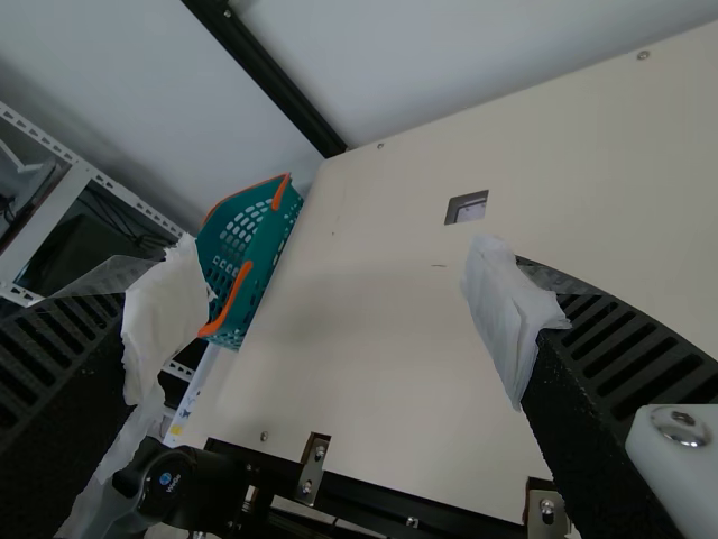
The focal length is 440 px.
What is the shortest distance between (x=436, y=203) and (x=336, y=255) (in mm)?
194

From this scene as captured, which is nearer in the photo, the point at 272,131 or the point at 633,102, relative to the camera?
the point at 633,102

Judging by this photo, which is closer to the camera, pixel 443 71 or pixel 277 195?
pixel 443 71

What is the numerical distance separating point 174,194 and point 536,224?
1.178 metres

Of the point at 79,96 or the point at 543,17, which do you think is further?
the point at 79,96

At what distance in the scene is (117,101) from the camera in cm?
107.5

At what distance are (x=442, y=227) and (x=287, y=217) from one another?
37.3 cm

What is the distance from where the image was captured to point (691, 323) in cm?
38.2

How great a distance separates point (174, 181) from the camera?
4.317ft

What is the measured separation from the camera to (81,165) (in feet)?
3.895

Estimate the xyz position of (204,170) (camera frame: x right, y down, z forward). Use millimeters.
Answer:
(-428, -273, 1212)

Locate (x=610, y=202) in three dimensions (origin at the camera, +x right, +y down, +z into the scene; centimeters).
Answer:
(28.2, -7.5, 49.2)

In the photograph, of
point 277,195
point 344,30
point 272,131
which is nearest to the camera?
point 344,30

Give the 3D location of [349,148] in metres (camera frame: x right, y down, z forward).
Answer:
(-0.023, -0.264, 0.967)

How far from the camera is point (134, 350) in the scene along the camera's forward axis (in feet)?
0.279

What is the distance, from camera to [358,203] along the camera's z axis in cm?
79.8

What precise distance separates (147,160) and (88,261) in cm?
32.7

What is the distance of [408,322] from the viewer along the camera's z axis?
57.5 cm

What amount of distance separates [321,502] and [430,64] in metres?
0.681

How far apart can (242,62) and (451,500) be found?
0.779 meters

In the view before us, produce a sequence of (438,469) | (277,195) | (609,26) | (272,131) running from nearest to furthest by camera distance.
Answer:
1. (438,469)
2. (609,26)
3. (277,195)
4. (272,131)

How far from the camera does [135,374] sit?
8.6 centimetres

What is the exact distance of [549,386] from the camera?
8.1cm
